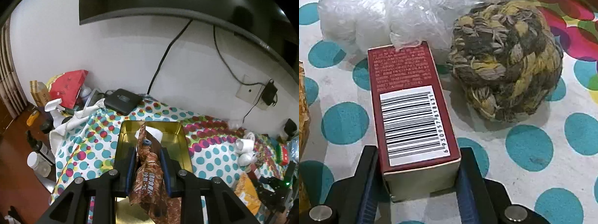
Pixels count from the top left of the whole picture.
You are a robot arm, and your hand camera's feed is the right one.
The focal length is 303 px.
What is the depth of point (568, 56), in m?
0.169
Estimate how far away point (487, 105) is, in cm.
12.0
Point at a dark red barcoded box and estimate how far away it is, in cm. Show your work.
Location: (412, 119)
Endpoints: (375, 126), (448, 114)
Span in the image = √((448 - 375)² + (126 - 114)²) = 74 px
Physical span ≈ 2.8 cm
Depth = focal length · physical span / span in the image = 303 · 2.8 / 74 = 11.5 cm
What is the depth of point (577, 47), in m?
0.174
